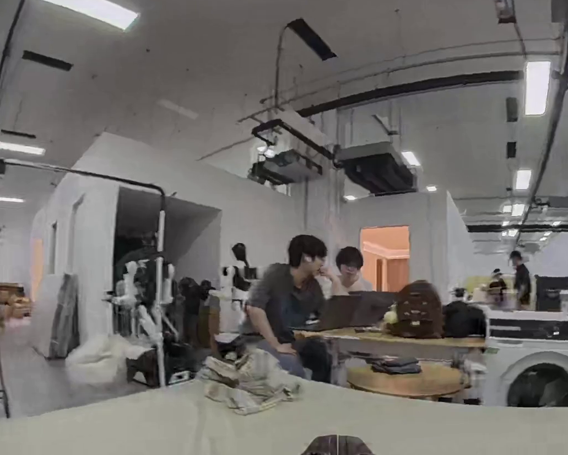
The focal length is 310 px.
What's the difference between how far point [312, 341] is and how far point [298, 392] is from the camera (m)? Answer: roughly 0.82 m
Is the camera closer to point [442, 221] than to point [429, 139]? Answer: yes
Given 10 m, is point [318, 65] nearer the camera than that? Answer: yes
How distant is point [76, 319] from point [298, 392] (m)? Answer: roughly 4.04 m
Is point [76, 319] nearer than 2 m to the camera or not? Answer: no
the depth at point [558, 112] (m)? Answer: roughly 3.20 m
